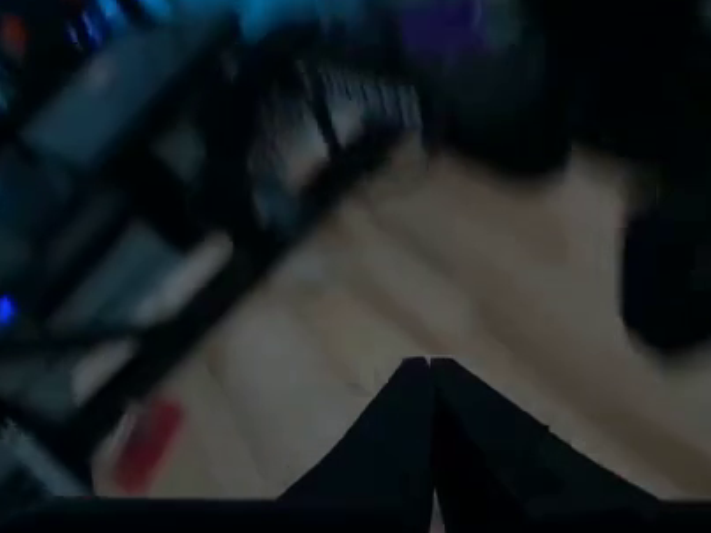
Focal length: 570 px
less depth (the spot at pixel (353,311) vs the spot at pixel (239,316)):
The spot at pixel (353,311).
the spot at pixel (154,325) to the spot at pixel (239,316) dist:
4.3 inches.
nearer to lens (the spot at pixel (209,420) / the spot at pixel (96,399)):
The spot at pixel (209,420).
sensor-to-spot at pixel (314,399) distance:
23.4 inches.
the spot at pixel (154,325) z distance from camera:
29.8 inches.
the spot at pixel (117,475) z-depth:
27.1 inches.
